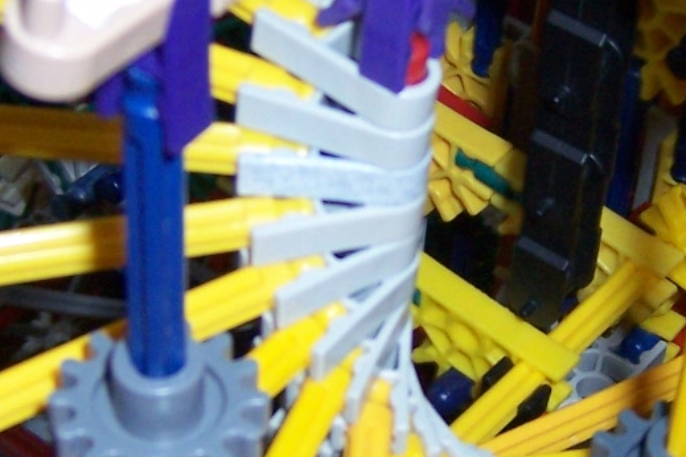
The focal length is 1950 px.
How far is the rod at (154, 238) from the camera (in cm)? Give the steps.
Edges: (146, 64), (154, 378)
Actual size ~ 3.3 cm
Apparent size = sqrt((154 - 146)**2 + (378 - 64)**2) = 314 px
Distance = focal length * actual size / apparent size = 1950 * 3.3 / 314 = 20.5 cm
